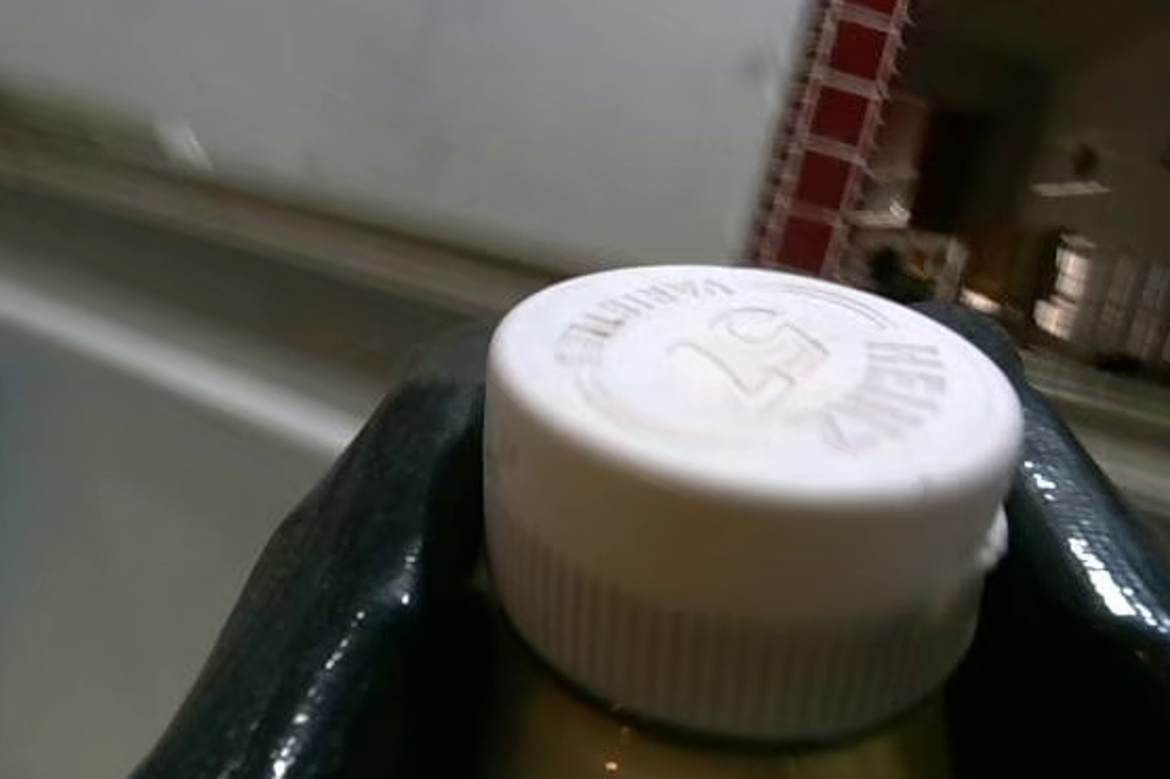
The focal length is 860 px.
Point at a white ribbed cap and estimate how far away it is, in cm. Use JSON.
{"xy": [754, 417], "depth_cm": 6.0}
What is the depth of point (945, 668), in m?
0.06
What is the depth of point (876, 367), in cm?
6.5
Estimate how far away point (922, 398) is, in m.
0.06
